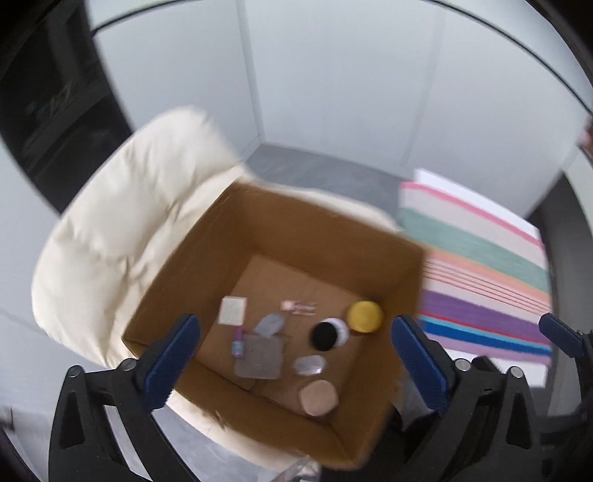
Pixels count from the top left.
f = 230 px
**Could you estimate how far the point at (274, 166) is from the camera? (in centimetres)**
127.3

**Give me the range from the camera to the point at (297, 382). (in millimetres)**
364

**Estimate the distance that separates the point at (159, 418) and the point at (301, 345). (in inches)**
31.5

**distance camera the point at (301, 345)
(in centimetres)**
39.9

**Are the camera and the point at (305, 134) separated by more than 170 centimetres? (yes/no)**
no

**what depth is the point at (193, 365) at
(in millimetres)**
322

